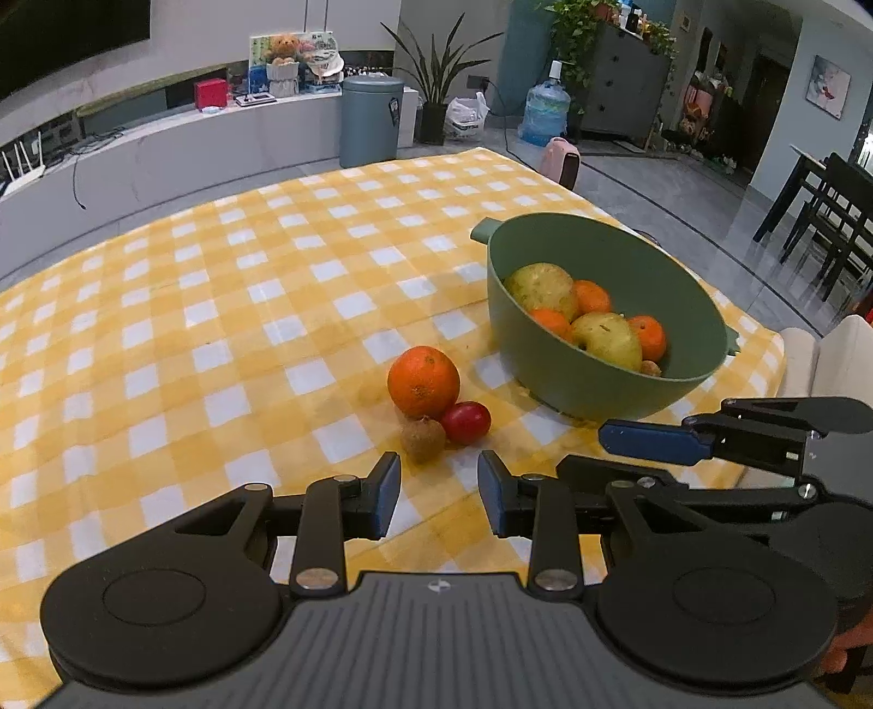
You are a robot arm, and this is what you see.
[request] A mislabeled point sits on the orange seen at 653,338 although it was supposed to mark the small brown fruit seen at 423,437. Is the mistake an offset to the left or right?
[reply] Right.
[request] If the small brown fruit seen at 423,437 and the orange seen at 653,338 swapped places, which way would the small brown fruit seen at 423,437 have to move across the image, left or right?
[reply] Right.
